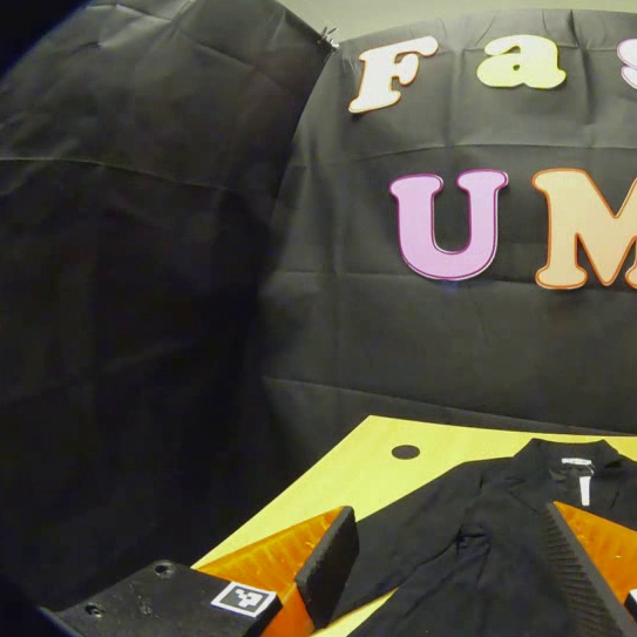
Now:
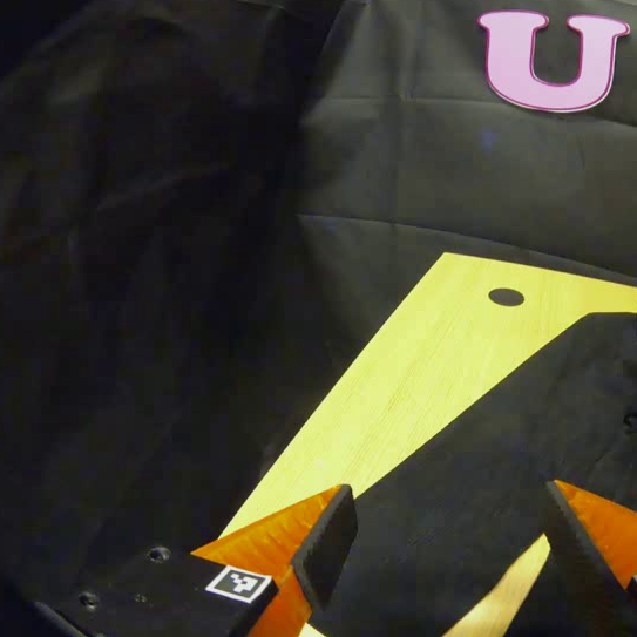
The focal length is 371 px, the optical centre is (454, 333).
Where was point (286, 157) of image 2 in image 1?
[248, 327]
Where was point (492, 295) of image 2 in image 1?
[394, 451]
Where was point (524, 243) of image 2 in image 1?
[441, 401]
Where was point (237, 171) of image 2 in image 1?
[206, 344]
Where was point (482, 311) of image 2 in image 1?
[384, 464]
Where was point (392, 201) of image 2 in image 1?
[333, 367]
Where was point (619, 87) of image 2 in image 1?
[504, 245]
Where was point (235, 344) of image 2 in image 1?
[210, 479]
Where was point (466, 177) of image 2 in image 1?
[389, 345]
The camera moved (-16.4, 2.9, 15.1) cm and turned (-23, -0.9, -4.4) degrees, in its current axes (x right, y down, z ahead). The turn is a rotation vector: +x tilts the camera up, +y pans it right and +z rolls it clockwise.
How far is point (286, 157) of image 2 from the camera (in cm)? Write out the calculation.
Same point in image 1: (248, 327)
Lens distortion: too large to triangulate
Depth ≈ 68.7 cm
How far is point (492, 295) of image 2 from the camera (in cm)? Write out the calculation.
Same point in image 1: (394, 451)
Lens distortion: too large to triangulate
Depth ≈ 51.8 cm
